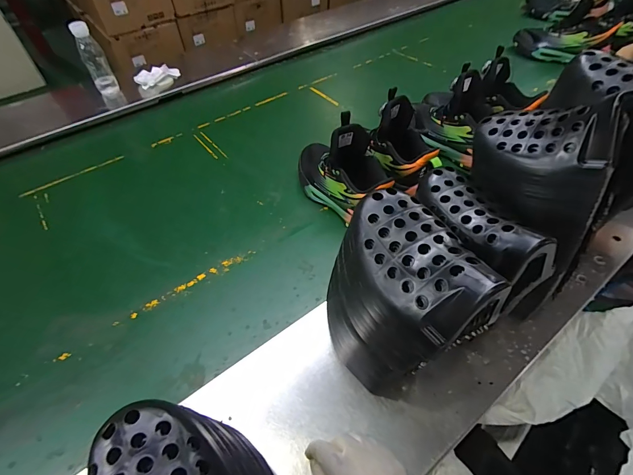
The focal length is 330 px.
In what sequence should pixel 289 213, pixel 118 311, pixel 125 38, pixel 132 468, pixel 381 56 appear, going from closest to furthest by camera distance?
pixel 132 468, pixel 118 311, pixel 289 213, pixel 381 56, pixel 125 38

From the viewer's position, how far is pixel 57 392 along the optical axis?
0.467 m

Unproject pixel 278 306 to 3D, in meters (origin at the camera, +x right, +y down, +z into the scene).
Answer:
(-0.061, 0.111, 0.536)

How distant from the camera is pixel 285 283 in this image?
0.568 metres

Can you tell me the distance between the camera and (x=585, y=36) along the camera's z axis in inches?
38.50

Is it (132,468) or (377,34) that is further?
(377,34)

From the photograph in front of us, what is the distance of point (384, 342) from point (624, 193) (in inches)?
11.60

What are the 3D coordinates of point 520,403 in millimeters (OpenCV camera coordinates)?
(303, 247, 508)

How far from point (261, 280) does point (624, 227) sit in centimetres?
74.4

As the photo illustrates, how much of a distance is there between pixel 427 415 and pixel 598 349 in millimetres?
335

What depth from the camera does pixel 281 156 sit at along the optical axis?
2.501 ft

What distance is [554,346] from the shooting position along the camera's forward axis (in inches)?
22.33

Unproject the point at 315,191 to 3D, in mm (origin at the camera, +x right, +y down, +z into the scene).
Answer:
(-3, -92, 670)

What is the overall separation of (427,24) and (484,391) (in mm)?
1289

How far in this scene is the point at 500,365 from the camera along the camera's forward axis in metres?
0.447

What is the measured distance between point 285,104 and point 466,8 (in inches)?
36.93

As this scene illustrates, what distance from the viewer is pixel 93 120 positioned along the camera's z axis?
87.9 centimetres

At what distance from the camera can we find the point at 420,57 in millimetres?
1097

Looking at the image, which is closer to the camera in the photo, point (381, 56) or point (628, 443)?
point (628, 443)

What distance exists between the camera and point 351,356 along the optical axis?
16.58 inches

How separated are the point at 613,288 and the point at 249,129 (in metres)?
1.185

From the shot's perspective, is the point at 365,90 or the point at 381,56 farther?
the point at 381,56

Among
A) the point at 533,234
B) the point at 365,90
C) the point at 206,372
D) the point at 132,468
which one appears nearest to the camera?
the point at 132,468
